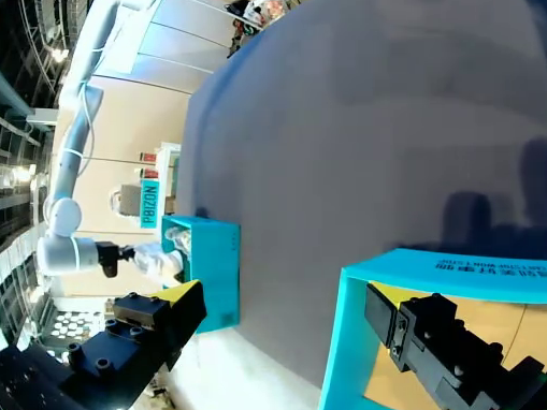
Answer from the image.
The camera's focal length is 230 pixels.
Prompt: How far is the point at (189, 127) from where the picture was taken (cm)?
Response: Depth: 103.8cm.

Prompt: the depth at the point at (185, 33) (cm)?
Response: 192.2cm or so.

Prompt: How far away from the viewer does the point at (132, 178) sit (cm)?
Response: About 203.7cm.

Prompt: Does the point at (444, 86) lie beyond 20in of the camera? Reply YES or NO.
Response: NO

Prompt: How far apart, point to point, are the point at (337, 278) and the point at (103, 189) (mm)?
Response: I'd say 2412mm.

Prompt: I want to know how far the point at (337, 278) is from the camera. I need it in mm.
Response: I'd say 362mm.

